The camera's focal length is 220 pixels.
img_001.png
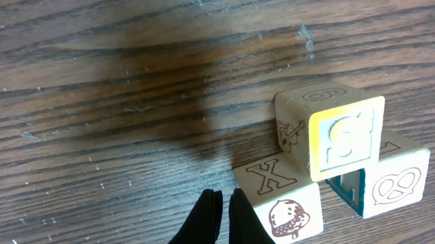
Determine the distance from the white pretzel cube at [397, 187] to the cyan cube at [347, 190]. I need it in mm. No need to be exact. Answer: 20 mm
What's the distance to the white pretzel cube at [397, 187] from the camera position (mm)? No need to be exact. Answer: 98 mm
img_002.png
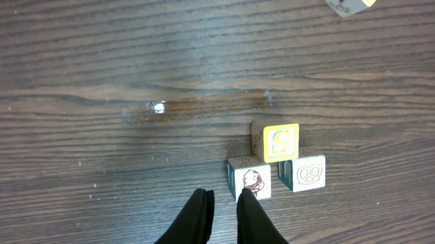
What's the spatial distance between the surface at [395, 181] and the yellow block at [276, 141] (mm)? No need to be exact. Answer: 169 mm
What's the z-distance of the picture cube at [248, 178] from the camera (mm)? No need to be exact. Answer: 179 mm
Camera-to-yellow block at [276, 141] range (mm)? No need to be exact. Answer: 178 mm
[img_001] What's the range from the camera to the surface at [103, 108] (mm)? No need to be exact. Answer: 96 mm
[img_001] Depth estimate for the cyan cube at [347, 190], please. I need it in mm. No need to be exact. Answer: 110 mm
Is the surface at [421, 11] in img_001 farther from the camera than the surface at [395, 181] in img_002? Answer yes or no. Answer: no
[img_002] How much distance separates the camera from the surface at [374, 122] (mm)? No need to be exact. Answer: 226 mm
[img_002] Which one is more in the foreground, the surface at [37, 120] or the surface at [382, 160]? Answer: the surface at [37, 120]
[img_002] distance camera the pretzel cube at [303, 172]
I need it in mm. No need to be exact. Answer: 186 mm
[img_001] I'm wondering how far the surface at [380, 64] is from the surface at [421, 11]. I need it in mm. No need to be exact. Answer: 28 mm
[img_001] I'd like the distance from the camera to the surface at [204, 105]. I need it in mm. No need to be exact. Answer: 103 mm
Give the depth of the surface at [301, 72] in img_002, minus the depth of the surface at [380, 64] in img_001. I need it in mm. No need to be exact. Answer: 95 mm
